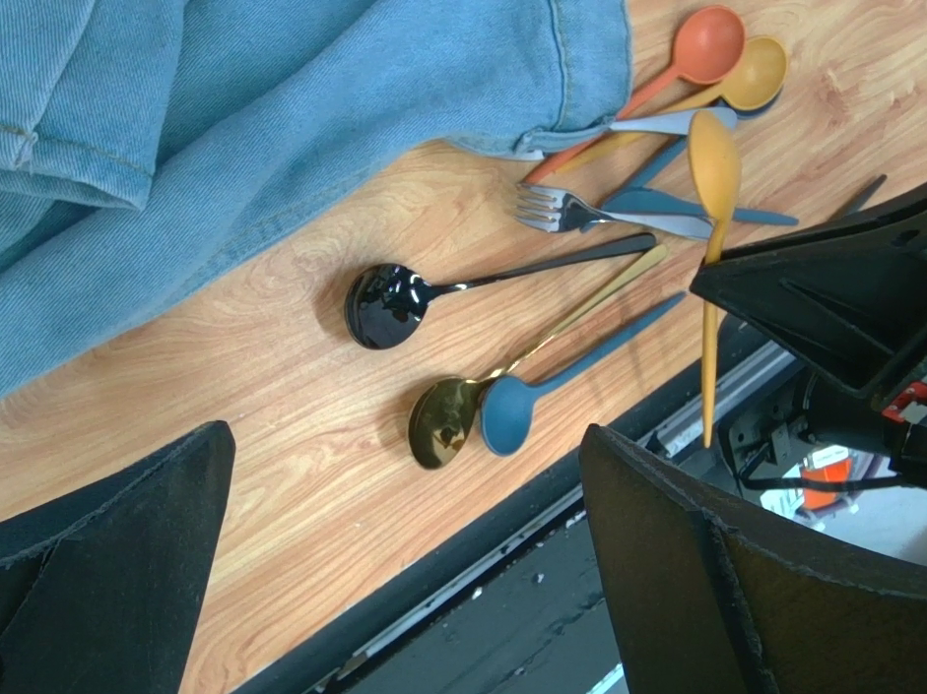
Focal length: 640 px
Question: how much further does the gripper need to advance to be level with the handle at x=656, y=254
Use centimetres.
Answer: 21.9 cm along the approach axis.

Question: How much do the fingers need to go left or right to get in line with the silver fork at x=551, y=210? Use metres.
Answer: 0.076 m right, roughly.

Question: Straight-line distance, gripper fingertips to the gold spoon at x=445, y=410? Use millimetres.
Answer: That's about 165 mm.

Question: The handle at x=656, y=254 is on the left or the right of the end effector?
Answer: Right, I think.

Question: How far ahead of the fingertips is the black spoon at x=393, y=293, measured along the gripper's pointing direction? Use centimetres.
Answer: Roughly 12.6 cm ahead of the tips.

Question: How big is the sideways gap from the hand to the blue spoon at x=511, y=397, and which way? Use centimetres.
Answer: Around 5.5 cm right.

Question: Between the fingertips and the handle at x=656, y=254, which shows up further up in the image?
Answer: In the image, the handle at x=656, y=254 appears further up.

